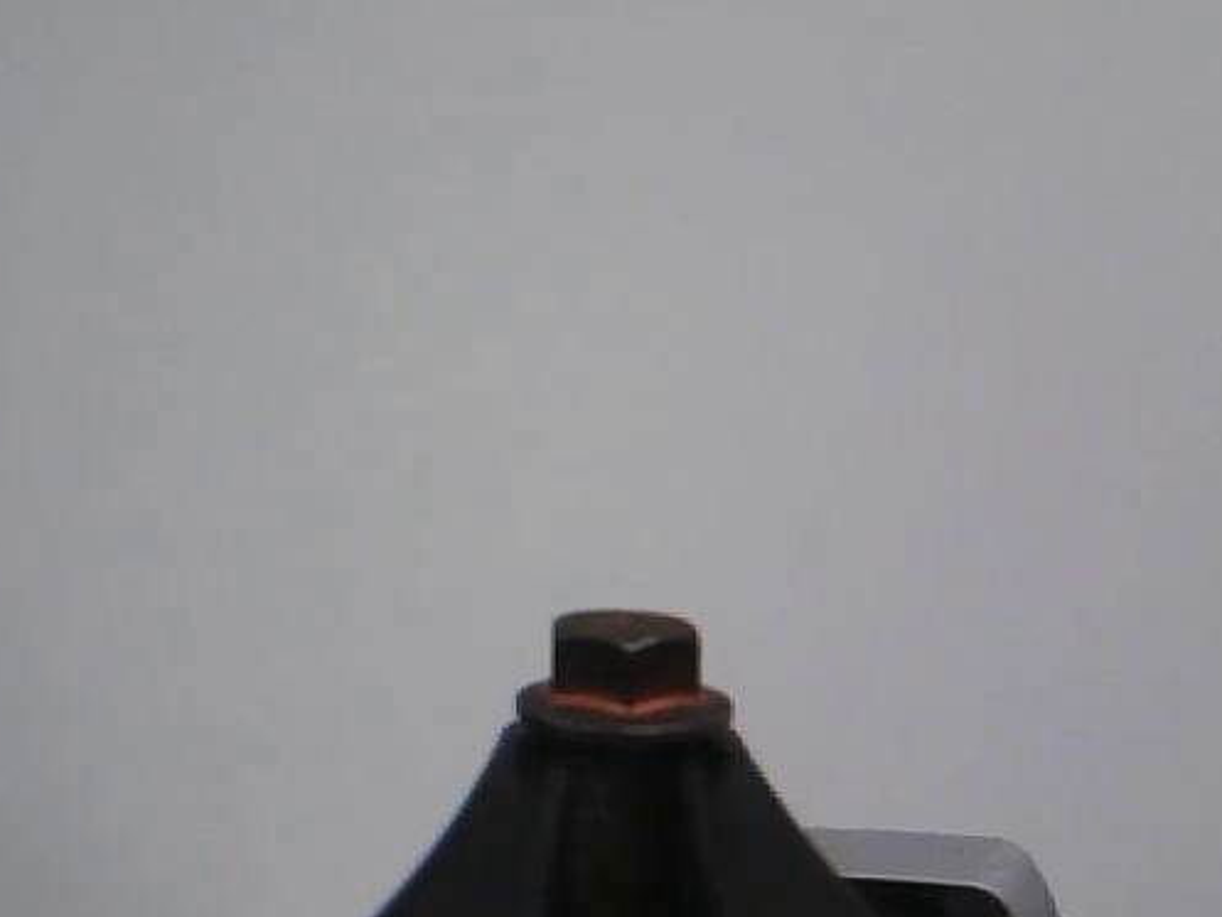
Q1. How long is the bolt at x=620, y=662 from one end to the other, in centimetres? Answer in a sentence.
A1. The actual length of the bolt at x=620, y=662 is close to 1.4 centimetres.

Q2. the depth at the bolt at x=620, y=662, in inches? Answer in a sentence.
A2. From the lens, the bolt at x=620, y=662 is about 4.3 inches away.

